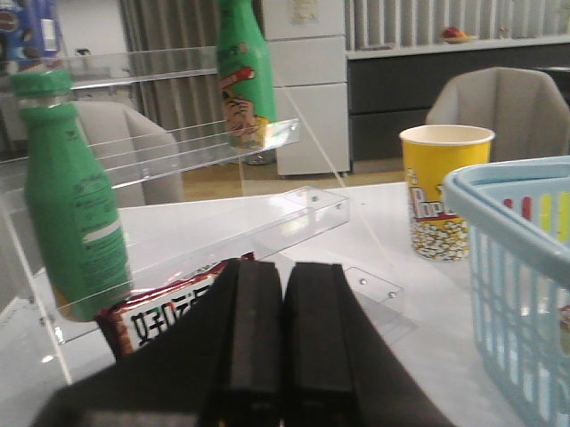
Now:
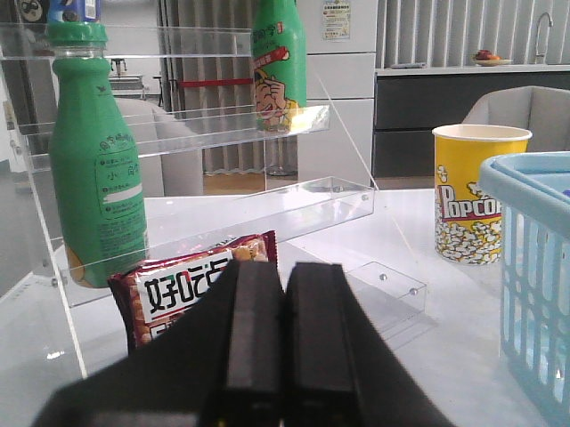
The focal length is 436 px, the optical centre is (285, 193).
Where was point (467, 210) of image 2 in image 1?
[438, 210]
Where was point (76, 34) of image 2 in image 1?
[40, 85]
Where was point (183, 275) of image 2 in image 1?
[167, 306]
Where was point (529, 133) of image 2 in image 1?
[492, 134]
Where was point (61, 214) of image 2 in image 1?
[41, 258]
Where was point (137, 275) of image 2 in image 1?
[123, 310]
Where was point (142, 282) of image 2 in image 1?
[129, 317]
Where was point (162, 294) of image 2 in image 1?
[149, 327]
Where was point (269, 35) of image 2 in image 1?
[233, 55]
